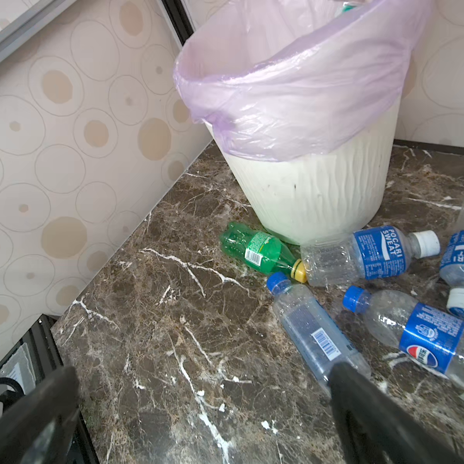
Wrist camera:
In a depth map coloured red for near and blue for far, would the green bottle at (258, 248) be bluer than the Pepsi bottle at (431, 337)?
yes
Moving the white ribbed bin at (314, 192) the greatest distance sideways to touch a side border, which border, left or right, would it touch?
left
